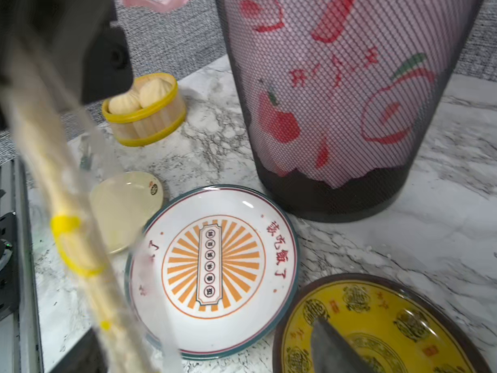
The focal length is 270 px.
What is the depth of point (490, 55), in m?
0.427
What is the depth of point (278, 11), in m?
0.190
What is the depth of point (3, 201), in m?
0.536
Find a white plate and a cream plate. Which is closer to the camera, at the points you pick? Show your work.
White plate: pixel (251, 272), depth ≈ 30.1 cm
Cream plate: pixel (127, 197), depth ≈ 44.3 cm
Compare the depths: 30.1 < 44.3
Answer: white plate
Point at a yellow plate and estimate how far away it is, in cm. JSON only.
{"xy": [410, 342], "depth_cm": 22.5}
